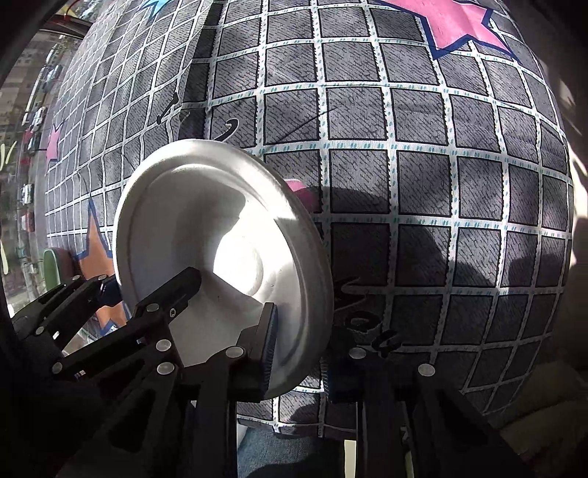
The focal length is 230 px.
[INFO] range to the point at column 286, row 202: 7.2 cm.
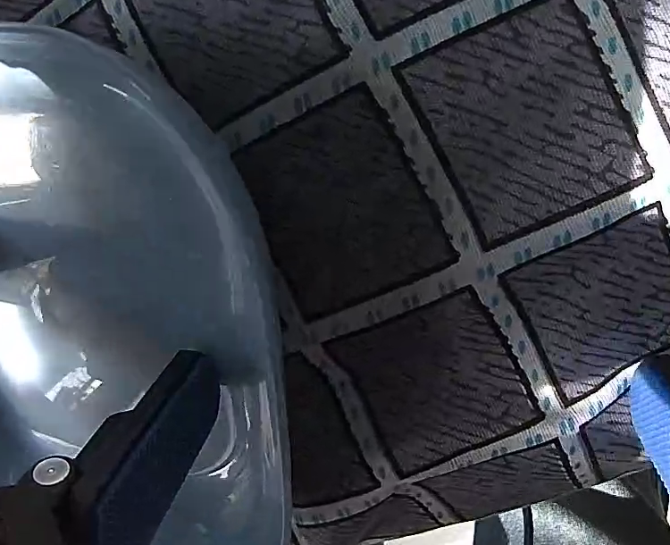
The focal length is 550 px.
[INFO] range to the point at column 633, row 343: 11.6 cm.
